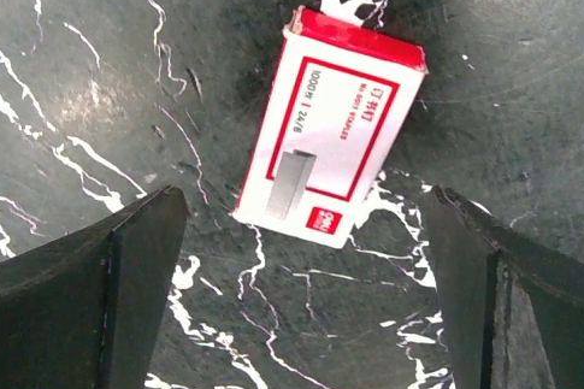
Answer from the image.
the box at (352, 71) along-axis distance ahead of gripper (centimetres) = 1.8
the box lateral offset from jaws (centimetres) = 1.4 right
